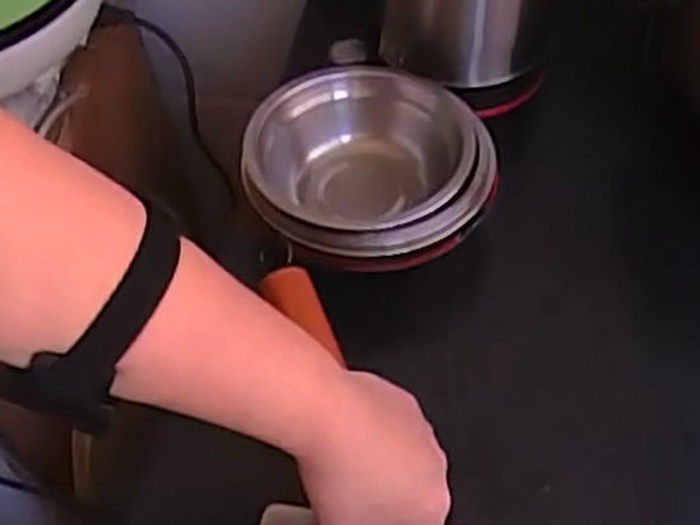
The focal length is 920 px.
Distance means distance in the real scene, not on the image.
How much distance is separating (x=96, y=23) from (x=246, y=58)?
6.50 inches

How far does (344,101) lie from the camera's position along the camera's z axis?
66.1cm

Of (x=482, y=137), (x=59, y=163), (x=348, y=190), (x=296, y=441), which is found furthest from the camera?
(x=348, y=190)

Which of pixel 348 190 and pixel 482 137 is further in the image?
pixel 348 190

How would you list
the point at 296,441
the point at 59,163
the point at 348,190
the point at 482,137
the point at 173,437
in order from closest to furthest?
1. the point at 59,163
2. the point at 296,441
3. the point at 482,137
4. the point at 348,190
5. the point at 173,437

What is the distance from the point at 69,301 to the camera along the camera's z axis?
35.4 cm

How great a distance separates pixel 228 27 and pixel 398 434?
0.552 meters

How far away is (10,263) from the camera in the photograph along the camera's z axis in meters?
0.336

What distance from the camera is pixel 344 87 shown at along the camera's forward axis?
65.8cm

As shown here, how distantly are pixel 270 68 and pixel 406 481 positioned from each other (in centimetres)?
51.3

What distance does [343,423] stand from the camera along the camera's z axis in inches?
17.24

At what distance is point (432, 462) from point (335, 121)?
291 millimetres

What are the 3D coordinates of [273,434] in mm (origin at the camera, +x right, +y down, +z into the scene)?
(-36, 82, 433)

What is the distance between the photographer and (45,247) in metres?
0.345

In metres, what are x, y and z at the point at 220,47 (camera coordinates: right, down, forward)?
(-0.126, -0.209, 0.900)

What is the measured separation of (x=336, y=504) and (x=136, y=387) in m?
0.118

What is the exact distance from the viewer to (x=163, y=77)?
79.1 cm

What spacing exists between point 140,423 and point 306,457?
38.5 centimetres

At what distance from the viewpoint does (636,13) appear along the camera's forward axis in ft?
2.673

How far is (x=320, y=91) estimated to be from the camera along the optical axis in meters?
0.649

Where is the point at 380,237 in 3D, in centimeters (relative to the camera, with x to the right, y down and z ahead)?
(1.9, -1.6, 57.8)

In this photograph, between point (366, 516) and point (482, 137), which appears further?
point (482, 137)

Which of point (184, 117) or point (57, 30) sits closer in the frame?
point (57, 30)
